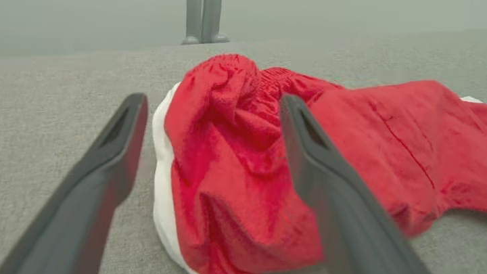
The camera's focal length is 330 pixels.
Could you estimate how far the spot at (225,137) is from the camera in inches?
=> 7.4 inches
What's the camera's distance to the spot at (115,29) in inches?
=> 24.4 inches
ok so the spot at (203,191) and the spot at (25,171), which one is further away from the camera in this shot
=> The spot at (25,171)
